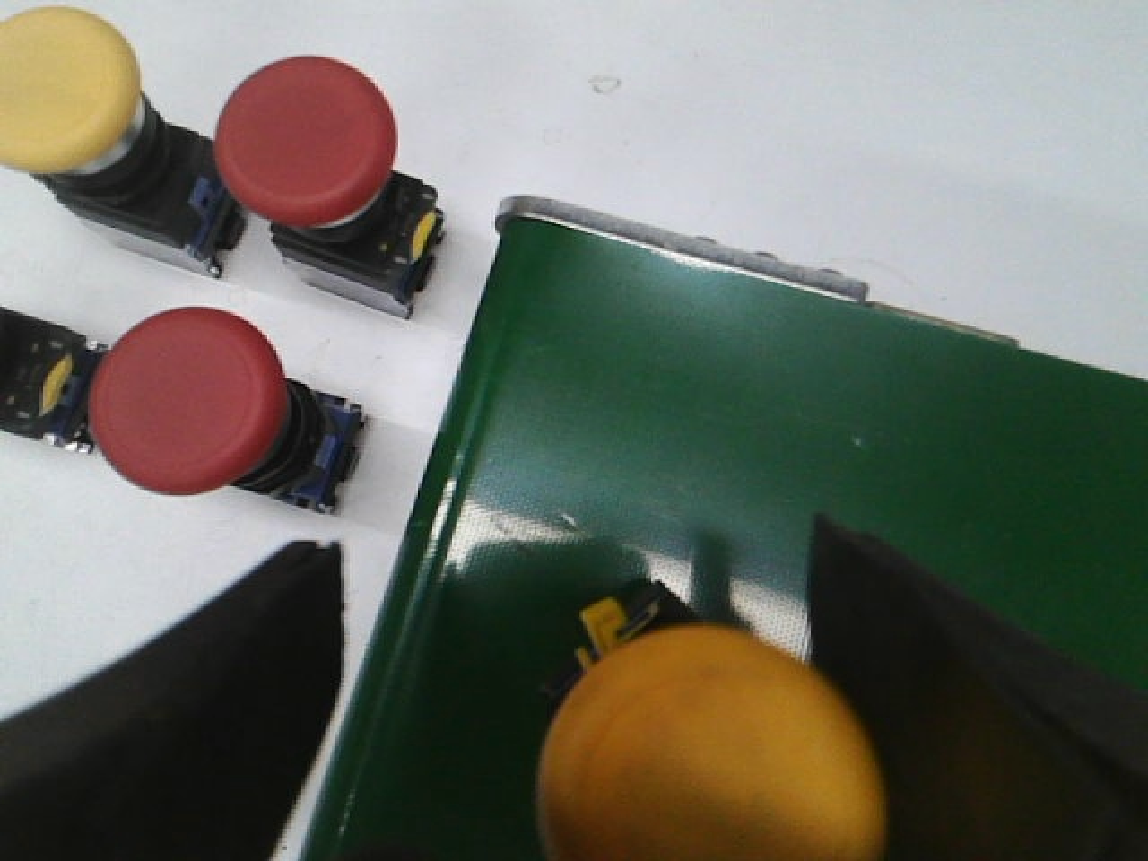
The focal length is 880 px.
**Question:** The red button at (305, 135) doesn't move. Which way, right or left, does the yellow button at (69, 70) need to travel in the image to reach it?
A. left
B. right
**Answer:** B.

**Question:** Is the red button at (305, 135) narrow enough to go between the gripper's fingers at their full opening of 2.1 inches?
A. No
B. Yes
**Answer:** B.

